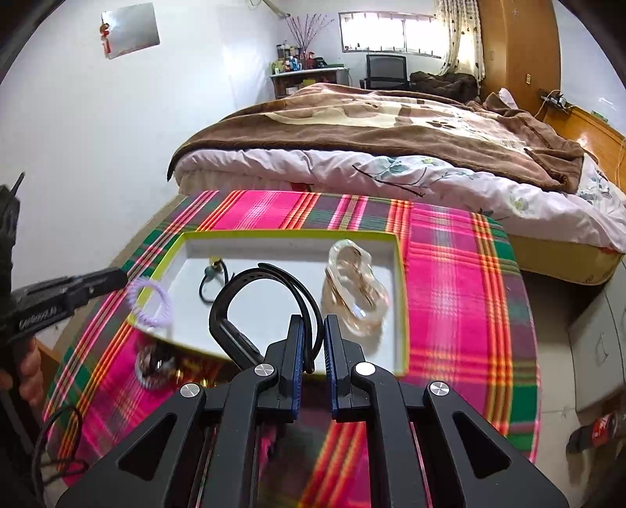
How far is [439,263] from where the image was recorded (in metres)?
0.254

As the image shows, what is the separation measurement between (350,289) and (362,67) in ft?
9.239

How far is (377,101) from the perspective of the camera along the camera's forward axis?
1048mm

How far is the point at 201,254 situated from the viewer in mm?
311

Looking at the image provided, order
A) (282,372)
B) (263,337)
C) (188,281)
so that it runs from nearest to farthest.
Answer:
(282,372), (263,337), (188,281)

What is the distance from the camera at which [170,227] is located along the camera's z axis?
1.246 feet

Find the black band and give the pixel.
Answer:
[243, 308]

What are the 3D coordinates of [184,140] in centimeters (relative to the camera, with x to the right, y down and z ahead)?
(-88.4, -85.2, 135.4)

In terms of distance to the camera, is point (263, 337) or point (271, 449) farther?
point (263, 337)

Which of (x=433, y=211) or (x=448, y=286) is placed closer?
(x=448, y=286)

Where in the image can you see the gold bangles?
(358, 293)

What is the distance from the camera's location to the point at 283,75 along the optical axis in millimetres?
1961

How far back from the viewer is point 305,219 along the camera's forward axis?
1.111 feet

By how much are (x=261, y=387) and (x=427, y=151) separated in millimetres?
726

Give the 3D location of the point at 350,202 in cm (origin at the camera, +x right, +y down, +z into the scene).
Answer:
(6.0, -9.1, 35.4)

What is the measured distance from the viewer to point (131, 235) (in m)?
1.158

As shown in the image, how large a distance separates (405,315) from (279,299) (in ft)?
0.412

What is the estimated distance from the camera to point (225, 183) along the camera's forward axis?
0.732 m

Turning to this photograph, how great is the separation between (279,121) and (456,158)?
2.140 ft
